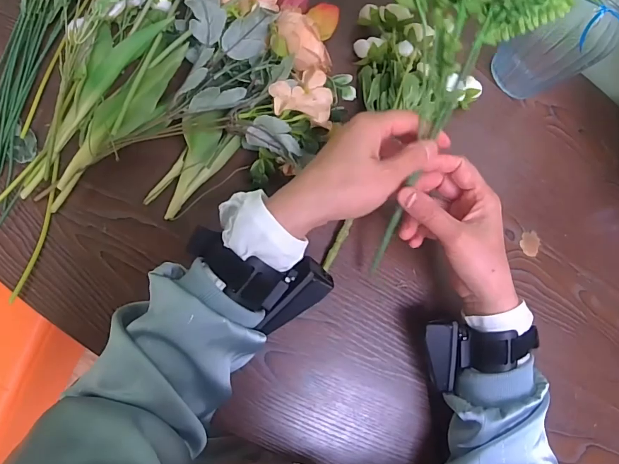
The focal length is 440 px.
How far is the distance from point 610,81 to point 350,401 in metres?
0.569

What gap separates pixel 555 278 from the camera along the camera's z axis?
437mm

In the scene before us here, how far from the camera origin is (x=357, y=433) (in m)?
0.365

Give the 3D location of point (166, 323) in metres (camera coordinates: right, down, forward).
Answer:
(-0.094, 0.061, 0.270)

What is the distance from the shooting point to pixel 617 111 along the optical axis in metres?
0.520

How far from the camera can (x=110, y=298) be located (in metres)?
0.344

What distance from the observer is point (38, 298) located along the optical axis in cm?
33.2

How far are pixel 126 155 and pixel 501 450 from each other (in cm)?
42.6

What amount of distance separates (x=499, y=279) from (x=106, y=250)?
330mm

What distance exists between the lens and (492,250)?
0.320 metres

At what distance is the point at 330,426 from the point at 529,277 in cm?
26.2

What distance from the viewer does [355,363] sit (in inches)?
14.82

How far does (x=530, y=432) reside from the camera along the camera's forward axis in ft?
1.003

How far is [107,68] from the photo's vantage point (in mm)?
359

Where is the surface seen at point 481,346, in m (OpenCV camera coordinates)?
(0.144, 0.098, 0.336)

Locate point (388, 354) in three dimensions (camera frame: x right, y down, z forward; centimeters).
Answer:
(7.3, 11.4, 38.6)

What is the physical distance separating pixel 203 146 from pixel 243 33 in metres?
0.106

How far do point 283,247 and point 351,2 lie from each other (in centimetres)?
32.3
